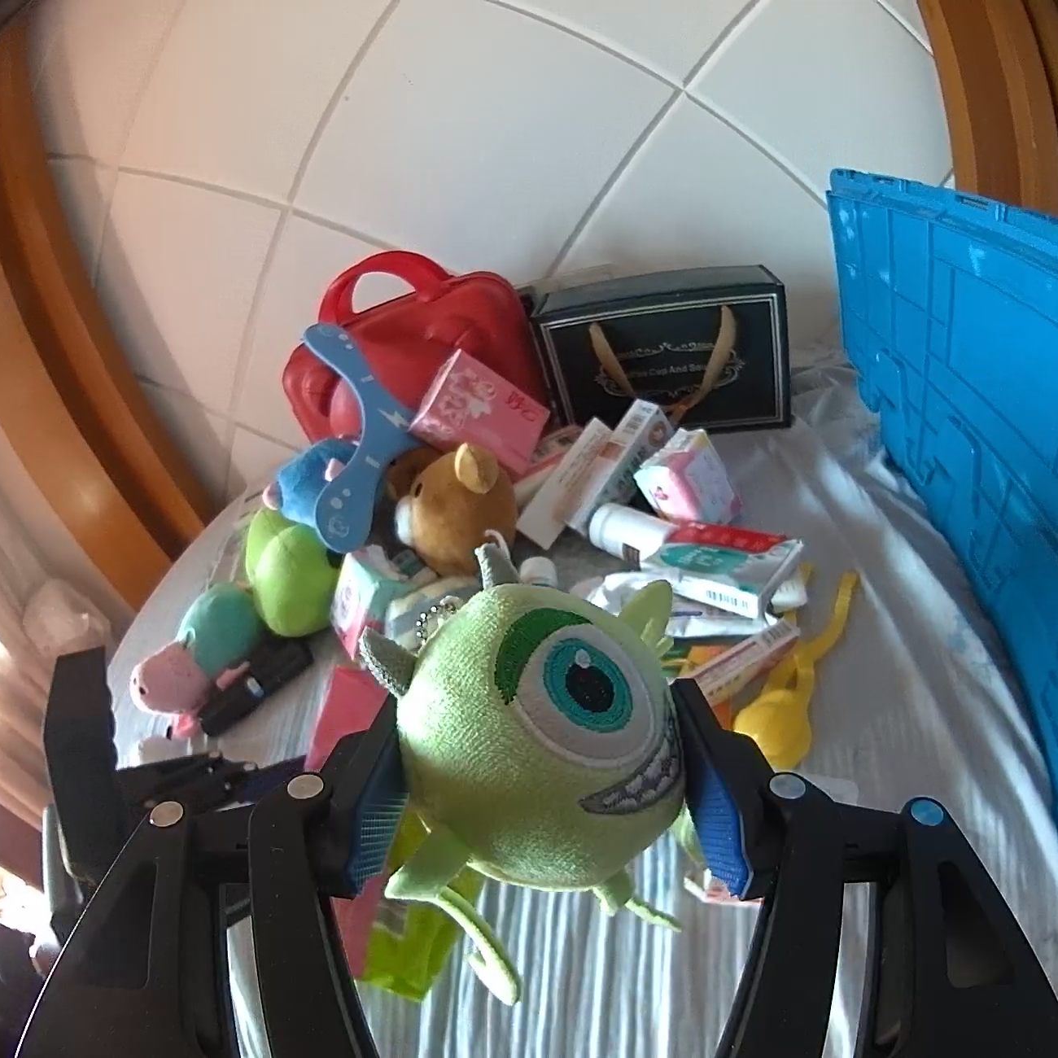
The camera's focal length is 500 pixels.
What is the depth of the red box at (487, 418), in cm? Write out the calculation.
Actual size ~ 11.6 cm
Edges: (428, 389), (536, 443)
Size in pixels = sqrt((536 - 428)**2 + (443 - 389)**2) = 121 px
Depth = focal length * actual size / size in pixels = 500 * 11.6 / 121 = 47.9 cm
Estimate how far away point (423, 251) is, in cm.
60.9
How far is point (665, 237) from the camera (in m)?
0.589
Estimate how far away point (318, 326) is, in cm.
43.6
